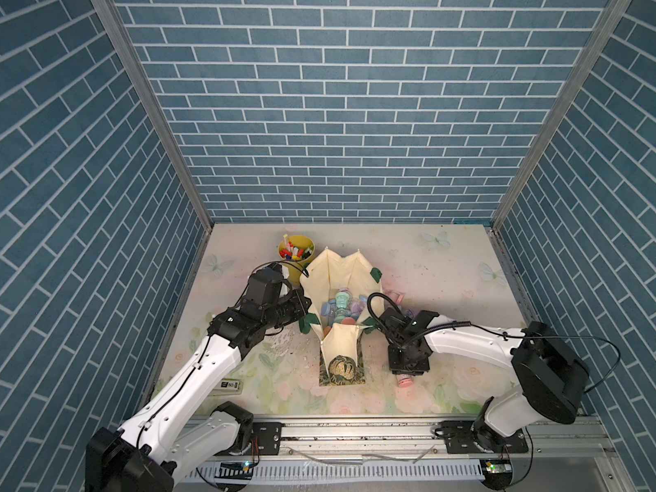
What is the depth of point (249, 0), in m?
0.71
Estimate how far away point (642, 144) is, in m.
0.66
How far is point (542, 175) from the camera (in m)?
1.00
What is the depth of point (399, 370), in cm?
76.1
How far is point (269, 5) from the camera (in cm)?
71.8
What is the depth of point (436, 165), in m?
1.07
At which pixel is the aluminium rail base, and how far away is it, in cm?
(516, 454), 73.2 cm
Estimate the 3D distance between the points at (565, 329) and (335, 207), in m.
0.86
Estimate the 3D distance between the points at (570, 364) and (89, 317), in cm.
93.8
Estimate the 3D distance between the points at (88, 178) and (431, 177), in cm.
99.6
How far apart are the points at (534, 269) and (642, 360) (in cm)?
41.4
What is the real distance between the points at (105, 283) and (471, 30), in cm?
109.1
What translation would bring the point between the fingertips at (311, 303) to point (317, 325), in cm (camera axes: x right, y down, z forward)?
2.0, 4.6, -4.7
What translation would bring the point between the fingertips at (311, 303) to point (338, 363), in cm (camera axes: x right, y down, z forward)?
7.1, 17.0, 3.9
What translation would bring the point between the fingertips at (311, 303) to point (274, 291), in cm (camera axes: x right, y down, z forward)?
-5.4, -5.6, -18.4
